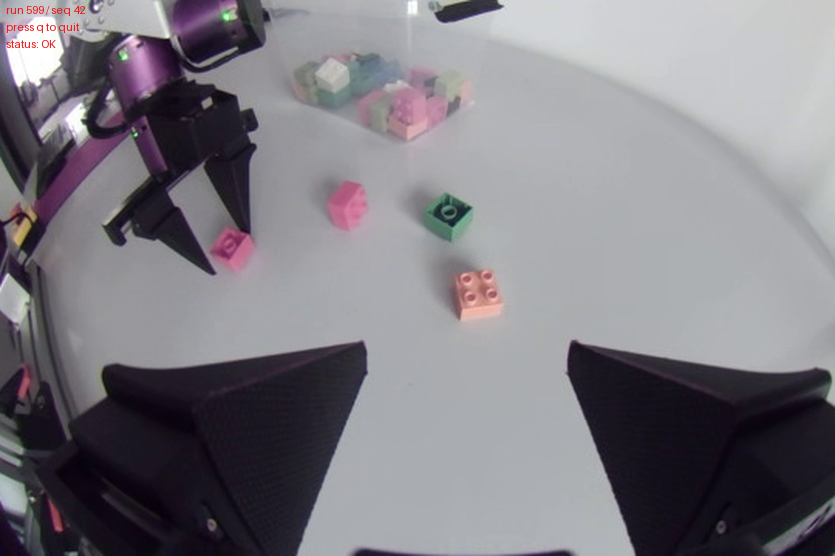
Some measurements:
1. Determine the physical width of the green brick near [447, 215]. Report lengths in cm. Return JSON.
{"result_cm": 3.8}
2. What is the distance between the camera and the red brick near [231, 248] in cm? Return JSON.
{"result_cm": 26.1}
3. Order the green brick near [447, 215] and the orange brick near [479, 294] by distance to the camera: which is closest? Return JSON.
{"result": "orange brick"}
